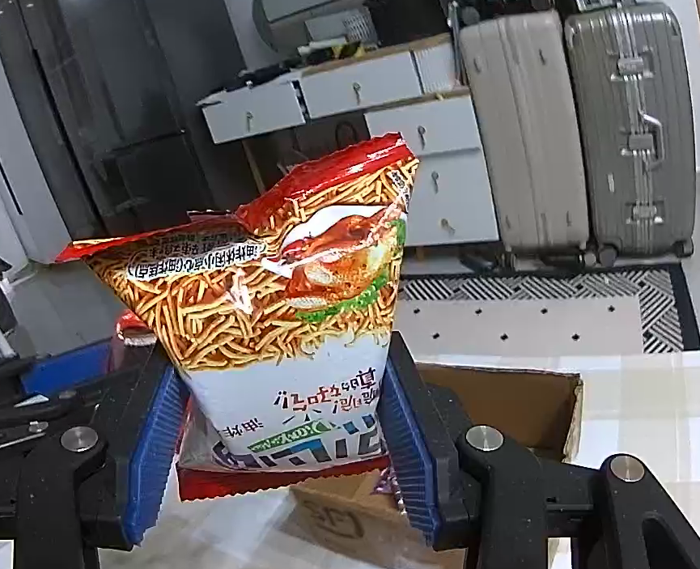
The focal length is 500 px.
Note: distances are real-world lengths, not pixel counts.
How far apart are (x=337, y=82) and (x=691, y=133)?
133.8 centimetres

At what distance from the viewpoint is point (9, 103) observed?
2.579 meters

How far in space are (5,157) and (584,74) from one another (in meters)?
3.584

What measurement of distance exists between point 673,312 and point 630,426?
1.119 metres

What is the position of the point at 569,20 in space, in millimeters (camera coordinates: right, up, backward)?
(766, 834, -1375)

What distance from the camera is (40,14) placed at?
6.822 feet

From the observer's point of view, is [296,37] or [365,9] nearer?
[365,9]

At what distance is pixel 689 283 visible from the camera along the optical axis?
1.407 metres

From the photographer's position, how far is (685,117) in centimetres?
133.3

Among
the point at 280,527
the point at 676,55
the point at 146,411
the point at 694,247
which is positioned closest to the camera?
the point at 146,411

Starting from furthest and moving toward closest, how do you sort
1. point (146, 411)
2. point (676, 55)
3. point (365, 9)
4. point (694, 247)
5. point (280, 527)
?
1. point (365, 9)
2. point (694, 247)
3. point (676, 55)
4. point (280, 527)
5. point (146, 411)

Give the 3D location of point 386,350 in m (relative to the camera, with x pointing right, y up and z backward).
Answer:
(0.008, -0.014, -0.108)

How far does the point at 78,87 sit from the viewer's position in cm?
226.1

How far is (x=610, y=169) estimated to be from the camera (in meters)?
1.540

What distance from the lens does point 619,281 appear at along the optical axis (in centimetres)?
156.7

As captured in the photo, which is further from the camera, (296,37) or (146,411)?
(296,37)

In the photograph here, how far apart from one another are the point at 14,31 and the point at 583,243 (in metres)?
3.254

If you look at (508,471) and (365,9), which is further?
(365,9)

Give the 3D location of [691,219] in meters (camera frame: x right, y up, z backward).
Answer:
(1.262, 0.183, -1.498)

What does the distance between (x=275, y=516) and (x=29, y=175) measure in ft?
11.002

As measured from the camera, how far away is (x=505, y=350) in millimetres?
1478

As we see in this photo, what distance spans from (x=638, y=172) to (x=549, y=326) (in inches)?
24.45

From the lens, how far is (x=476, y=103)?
5.361 ft
